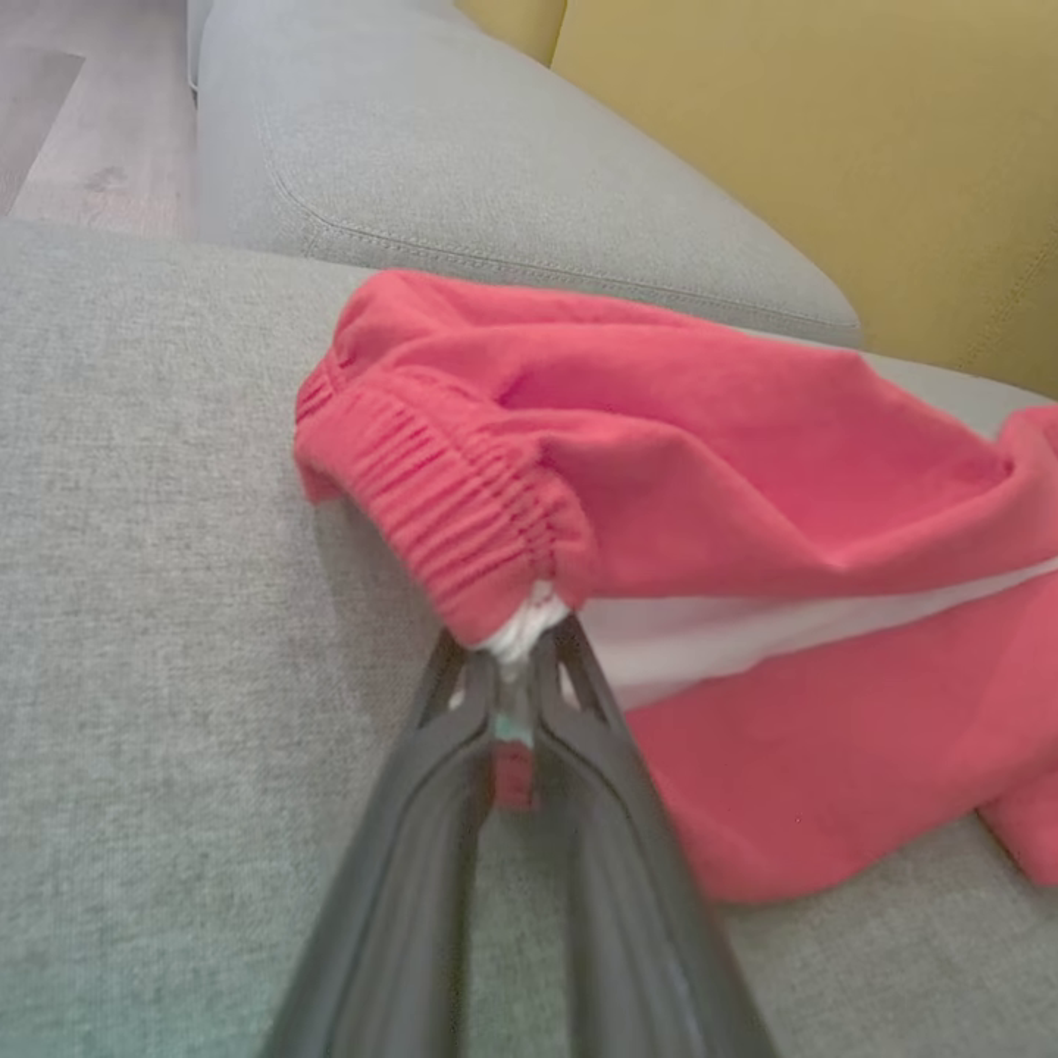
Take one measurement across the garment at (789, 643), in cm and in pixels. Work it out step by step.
Actual span ≈ 10.3 cm
Edges: (733, 900), (853, 353)
Span in pixels = sqrt((853 - 733)^2 + (900 - 353)^2) = 560 px
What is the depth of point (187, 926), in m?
0.099
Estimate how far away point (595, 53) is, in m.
1.207
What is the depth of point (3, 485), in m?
0.143
